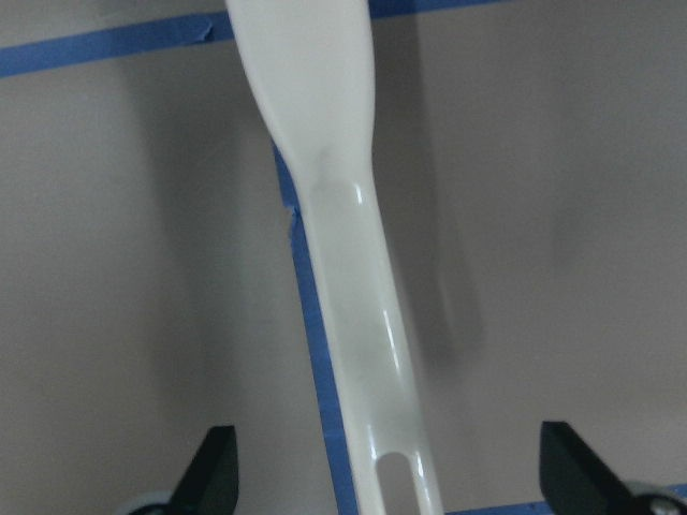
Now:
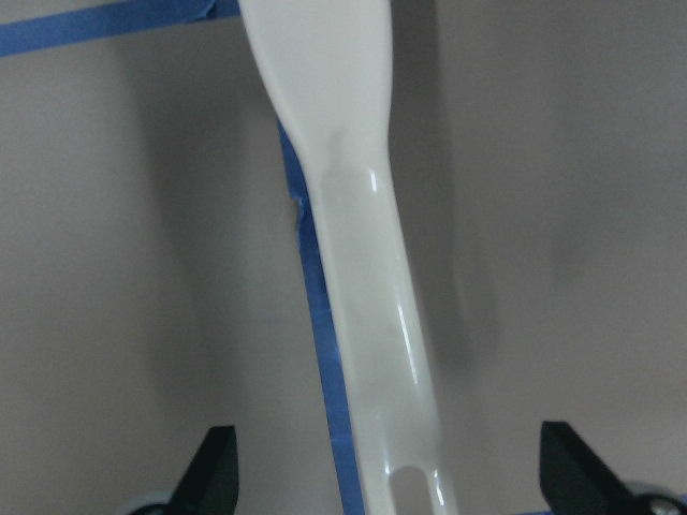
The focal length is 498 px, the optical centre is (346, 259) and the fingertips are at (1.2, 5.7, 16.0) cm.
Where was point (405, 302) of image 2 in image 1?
[388, 302]
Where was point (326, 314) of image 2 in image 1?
[318, 315]
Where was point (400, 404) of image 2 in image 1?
[384, 393]
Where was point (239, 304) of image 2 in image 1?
[236, 306]
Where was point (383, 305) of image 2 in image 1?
[369, 308]
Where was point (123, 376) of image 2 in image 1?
[124, 375]
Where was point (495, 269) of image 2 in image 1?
[479, 273]
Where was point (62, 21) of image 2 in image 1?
[69, 44]
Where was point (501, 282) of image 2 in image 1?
[485, 285]
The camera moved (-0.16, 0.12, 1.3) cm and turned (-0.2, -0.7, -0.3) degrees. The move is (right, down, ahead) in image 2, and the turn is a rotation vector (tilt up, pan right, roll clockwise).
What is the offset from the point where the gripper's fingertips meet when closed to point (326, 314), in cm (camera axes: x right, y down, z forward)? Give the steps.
In image 1: (318, 315)
Lens distortion: small
With the camera's turn undone = (318, 315) rotated by (0.2, 0.7, 0.3) degrees = (324, 313)
Disparity in x = 324 − 326 = -2 px, too small to triangulate
Estimated depth ≈ 20.8 cm
Right of the camera = (x − centre x) × depth / focal length = (326 − 346) × 20.8 / 498 = -0.8 cm
Down from the camera = (y − centre y) × depth / focal length = (314 − 259) × 20.8 / 498 = 2.3 cm
From the fingertips = (right, down, depth) − fingertips = (-0.8, 2.3, 20.8) − (1.2, 5.7, 16.0) = (-2.0, -3.4, 4.8) cm
Between the fingers? no
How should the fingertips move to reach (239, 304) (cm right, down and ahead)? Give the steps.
In image 1: (236, 306)
Lens distortion: small
With the camera's turn undone = (236, 306) rotated by (0.2, 0.7, 0.3) degrees = (242, 304)
Disparity in x = 242 − 239 = 3 px, too small to triangulate
Estimated depth ≈ 20.6 cm
Right of the camera = (x − centre x) × depth / focal length = (239 − 346) × 20.6 / 498 = -4.4 cm
Down from the camera = (y − centre y) × depth / focal length = (304 − 259) × 20.6 / 498 = 1.9 cm
From the fingertips = (right, down, depth) − fingertips = (-4.4, 1.9, 20.6) − (1.2, 5.7, 16.0) = (-5.6, -3.8, 4.6) cm
Between the fingers? no
